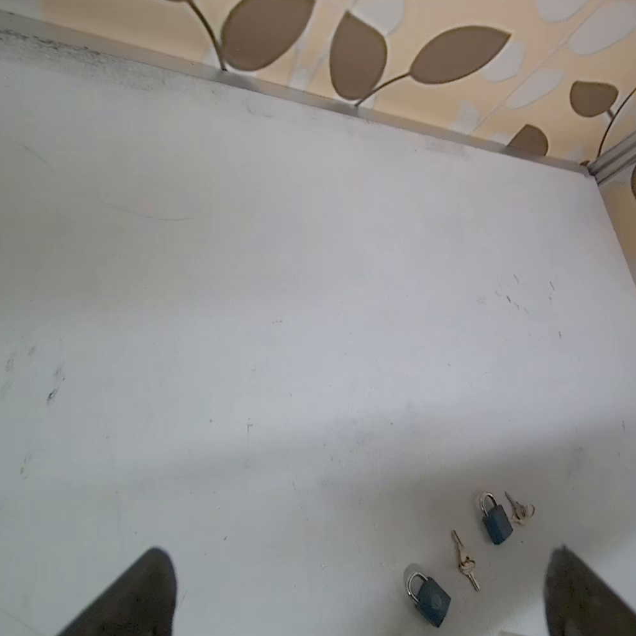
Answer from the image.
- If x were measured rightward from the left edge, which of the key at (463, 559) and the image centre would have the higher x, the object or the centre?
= the object
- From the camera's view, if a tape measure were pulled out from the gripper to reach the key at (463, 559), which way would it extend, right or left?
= right
